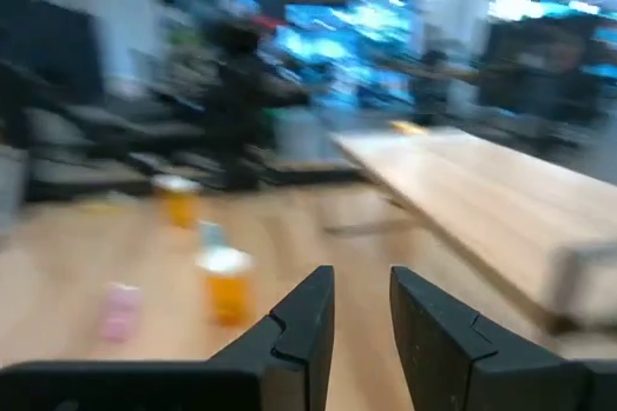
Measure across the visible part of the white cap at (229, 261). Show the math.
Physical size ≈ 5.0 cm
Edge pixels: (197, 261), (251, 261)
Size in pixels = 251 - 197 = 54 px
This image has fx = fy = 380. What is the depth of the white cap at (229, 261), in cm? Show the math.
Depth = focal length × physical size / size in pixels = 380 × 5.0 / 54 = 35.2 cm
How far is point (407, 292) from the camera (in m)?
0.088
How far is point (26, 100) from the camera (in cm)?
61.0
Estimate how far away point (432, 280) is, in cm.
45.0
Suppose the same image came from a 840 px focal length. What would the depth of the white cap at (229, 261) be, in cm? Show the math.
Depth = focal length × physical size / size in pixels = 840 × 5.0 / 54 = 77.8 cm
